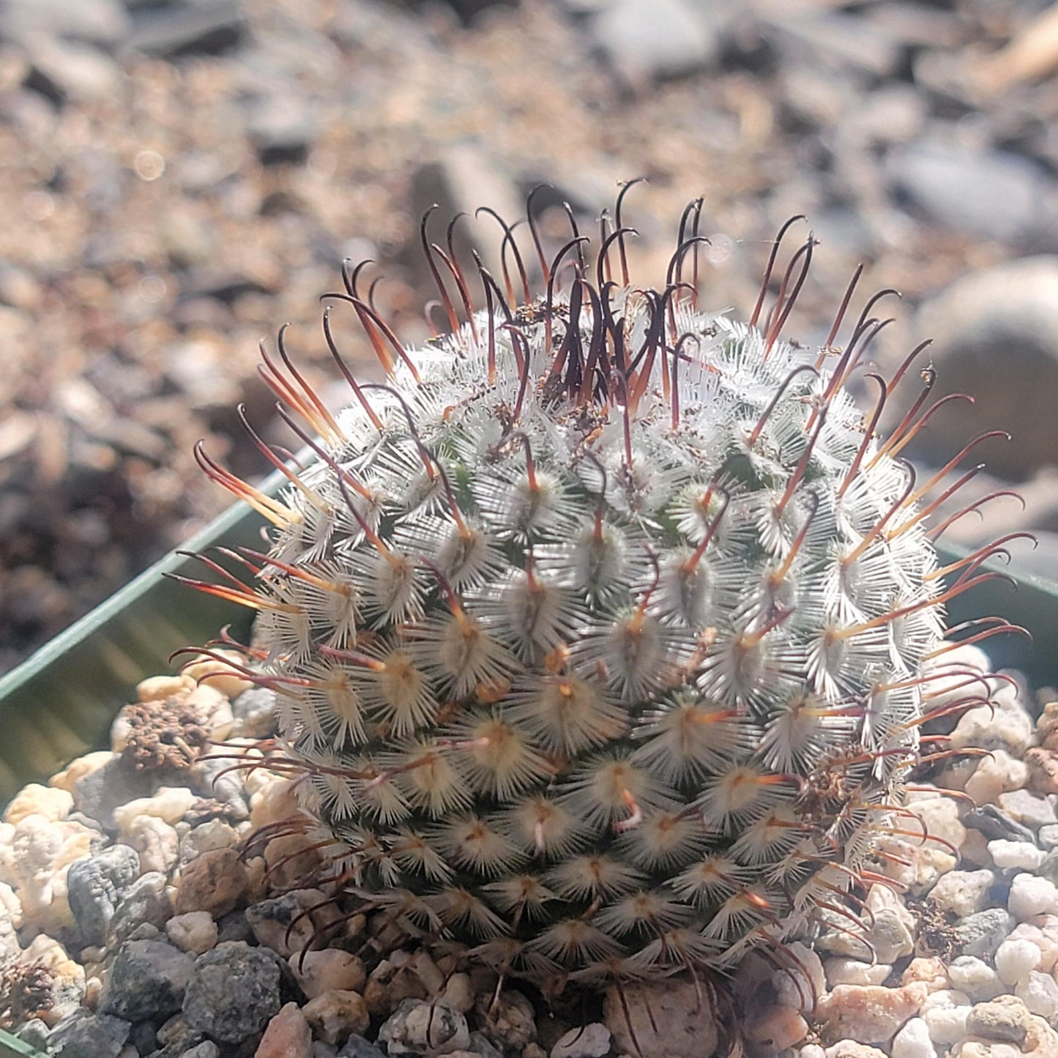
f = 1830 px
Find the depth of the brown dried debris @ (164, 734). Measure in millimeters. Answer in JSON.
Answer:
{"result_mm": 136}
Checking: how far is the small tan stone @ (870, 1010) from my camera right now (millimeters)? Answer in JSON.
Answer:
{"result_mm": 119}
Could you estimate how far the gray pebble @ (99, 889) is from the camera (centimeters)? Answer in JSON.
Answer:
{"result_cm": 12.6}
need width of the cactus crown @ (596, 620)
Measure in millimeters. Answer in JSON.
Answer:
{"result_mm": 44}
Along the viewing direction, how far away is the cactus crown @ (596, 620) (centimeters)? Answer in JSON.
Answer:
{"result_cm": 10.3}
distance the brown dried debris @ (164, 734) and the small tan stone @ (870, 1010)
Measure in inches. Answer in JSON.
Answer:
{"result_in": 2.1}
